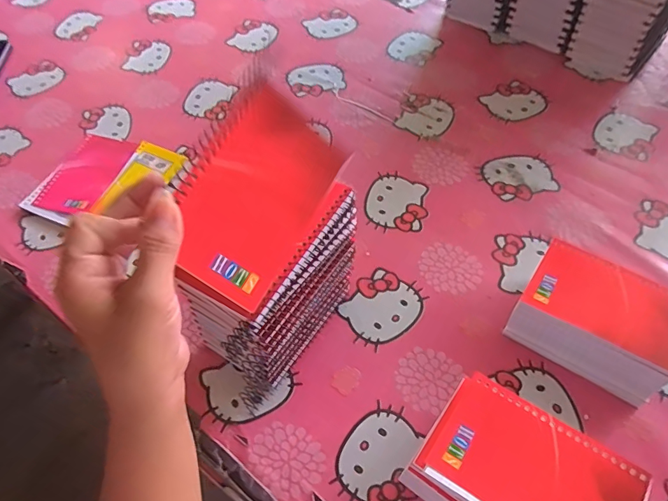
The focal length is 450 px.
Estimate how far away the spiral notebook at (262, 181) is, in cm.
29.1
